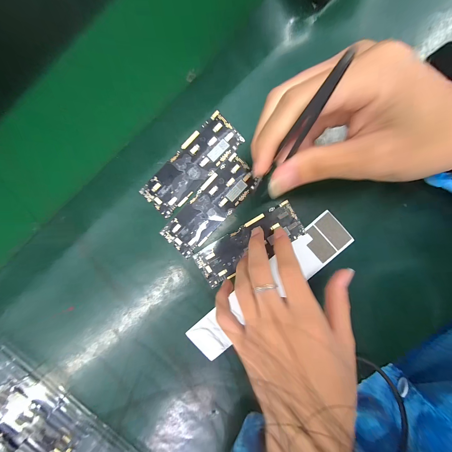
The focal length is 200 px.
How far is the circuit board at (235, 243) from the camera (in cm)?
22.7
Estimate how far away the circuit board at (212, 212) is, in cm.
22.7
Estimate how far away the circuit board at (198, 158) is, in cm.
22.3
